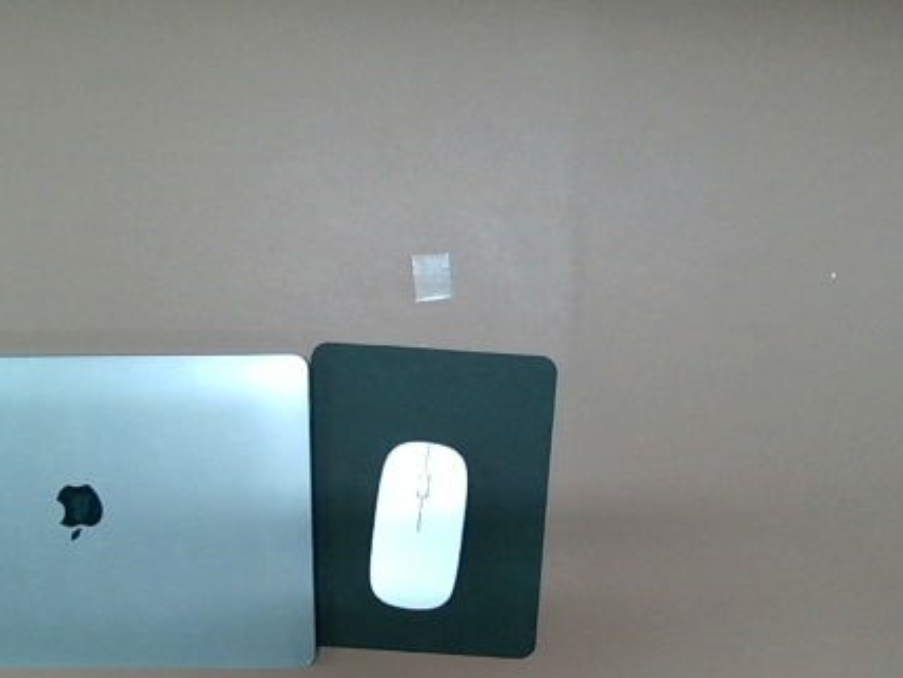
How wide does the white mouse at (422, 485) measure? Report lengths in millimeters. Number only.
56
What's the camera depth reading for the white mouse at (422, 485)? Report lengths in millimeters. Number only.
532
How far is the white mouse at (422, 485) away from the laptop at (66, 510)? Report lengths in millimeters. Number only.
235
